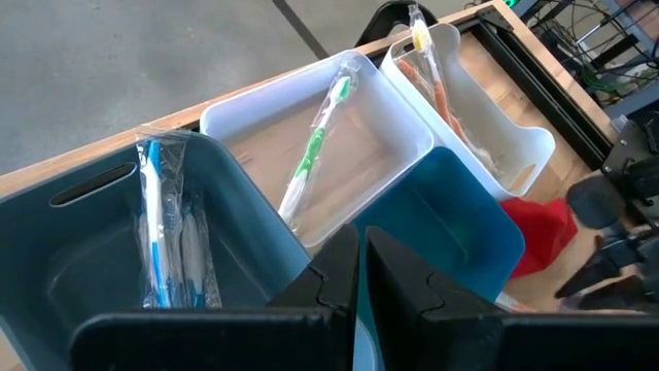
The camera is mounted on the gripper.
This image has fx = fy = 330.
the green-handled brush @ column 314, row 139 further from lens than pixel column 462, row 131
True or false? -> False.
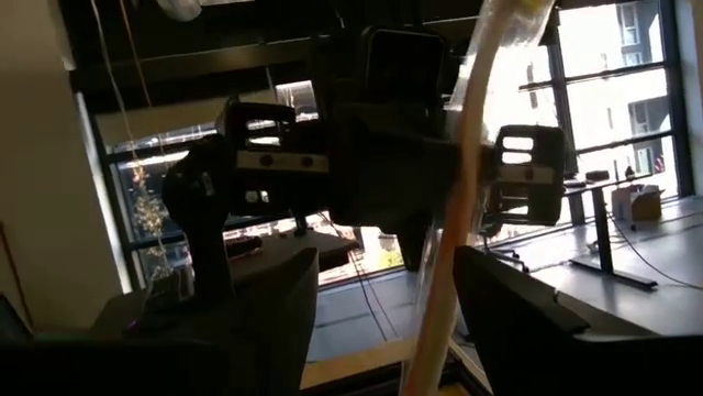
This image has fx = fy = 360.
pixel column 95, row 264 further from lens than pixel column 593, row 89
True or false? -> False.
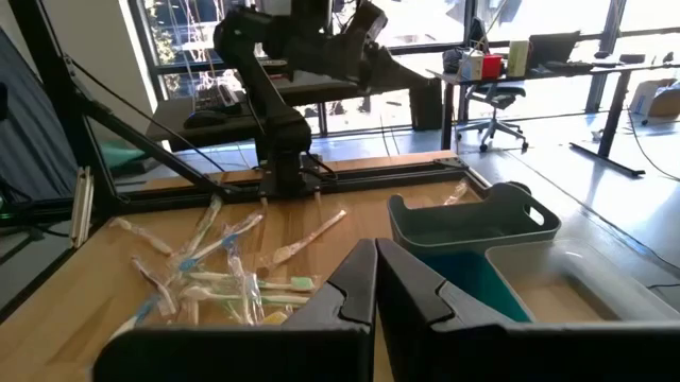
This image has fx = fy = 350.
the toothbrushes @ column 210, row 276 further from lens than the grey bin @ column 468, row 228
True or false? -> False.
